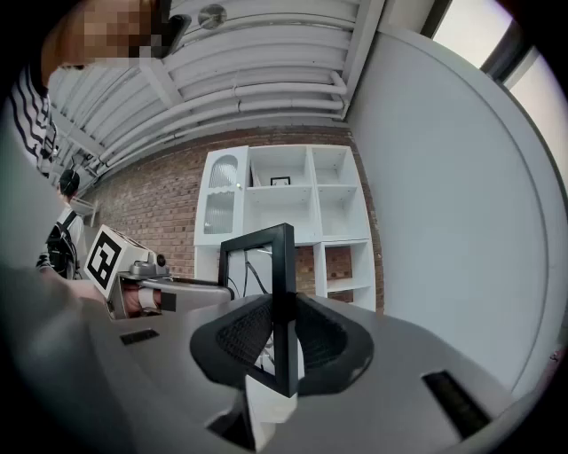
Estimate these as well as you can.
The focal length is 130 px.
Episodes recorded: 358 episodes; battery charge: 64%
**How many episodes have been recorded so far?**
So far, 358 episodes have been recorded.

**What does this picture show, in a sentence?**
It is a fisheye view of a dark gripper with a black rectangular frame, in a room with a white shelving unit against a brick wall, a pale panel on the right and white pipes overhead.

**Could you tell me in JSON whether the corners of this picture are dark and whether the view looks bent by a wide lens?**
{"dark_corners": true, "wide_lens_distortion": true}

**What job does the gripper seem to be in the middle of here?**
It seems to be holding up a black rectangular frame, perhaps to move it somewhere.

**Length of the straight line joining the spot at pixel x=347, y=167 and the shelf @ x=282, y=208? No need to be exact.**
around 56 cm

